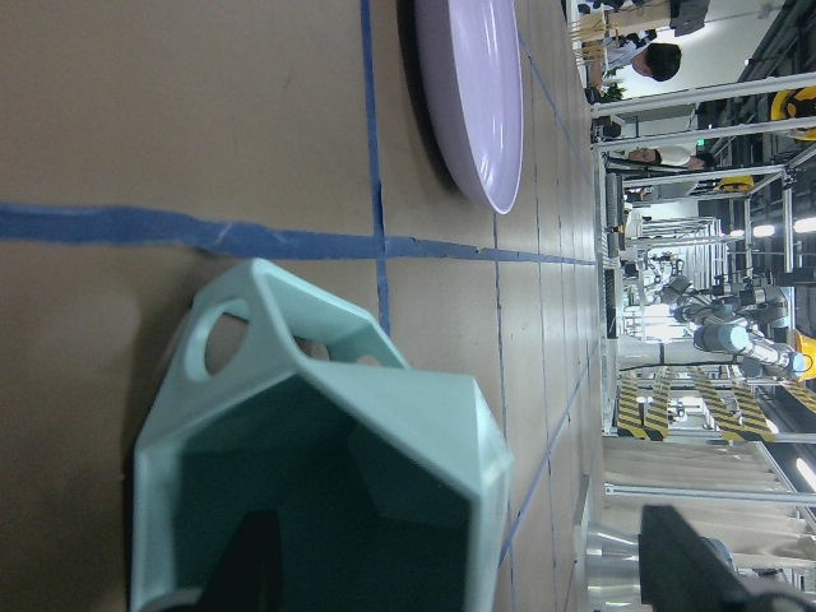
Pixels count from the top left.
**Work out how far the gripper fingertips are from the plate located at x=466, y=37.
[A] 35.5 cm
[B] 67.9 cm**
A

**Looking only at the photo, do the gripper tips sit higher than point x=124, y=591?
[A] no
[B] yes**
B

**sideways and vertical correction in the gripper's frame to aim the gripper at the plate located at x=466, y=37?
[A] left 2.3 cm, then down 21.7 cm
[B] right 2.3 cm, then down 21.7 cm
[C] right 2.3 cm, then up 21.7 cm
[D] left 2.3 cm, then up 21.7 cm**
C

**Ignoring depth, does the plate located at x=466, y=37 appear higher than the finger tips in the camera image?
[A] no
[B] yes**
B

